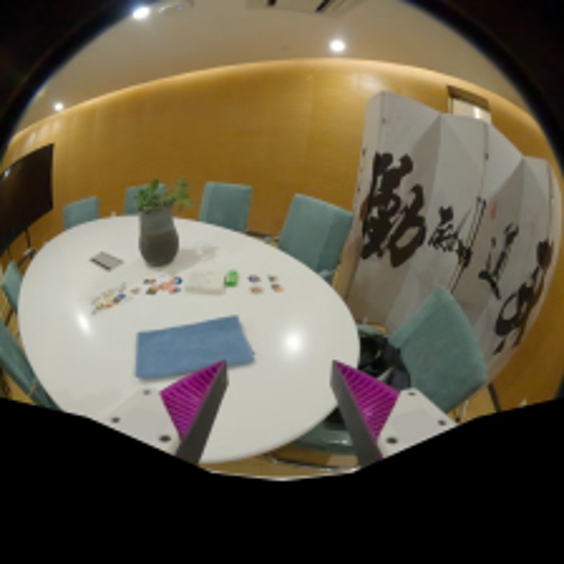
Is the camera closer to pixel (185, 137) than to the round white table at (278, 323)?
nope

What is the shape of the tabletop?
The tabletop appears rounded, like an oval.

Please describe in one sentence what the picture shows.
A two-fingered gripper is held before a white table bearing a folded blue cloth, a potted plant and several small items, with teal chairs around it and a folding screen with black calligraphy to the right.

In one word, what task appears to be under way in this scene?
Folding

